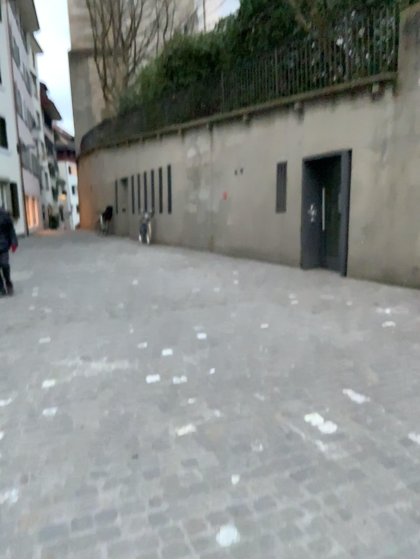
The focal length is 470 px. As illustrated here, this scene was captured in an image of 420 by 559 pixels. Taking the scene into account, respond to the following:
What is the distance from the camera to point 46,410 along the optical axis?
123 inches

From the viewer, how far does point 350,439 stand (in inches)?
96.9

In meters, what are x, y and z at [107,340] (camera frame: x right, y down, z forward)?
(-1.01, 0.67, 4.64)

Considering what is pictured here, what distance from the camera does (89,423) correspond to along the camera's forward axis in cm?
288

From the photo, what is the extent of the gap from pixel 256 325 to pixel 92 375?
178cm

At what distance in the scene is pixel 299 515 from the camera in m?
1.89

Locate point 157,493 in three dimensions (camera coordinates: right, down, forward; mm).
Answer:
(-231, 988, 2092)

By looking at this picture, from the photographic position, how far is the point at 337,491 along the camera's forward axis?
6.65 feet

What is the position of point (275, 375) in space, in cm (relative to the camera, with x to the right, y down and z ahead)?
(49, 76, 346)

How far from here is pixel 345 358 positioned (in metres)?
3.72

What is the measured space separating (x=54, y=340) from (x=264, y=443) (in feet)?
9.72

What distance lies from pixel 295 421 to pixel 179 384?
3.32ft

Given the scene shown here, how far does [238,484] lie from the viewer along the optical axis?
212 cm

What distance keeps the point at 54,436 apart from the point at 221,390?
112 centimetres

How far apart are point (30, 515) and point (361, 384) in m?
2.16

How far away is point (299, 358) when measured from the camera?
380 cm

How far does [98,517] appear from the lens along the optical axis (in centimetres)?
195
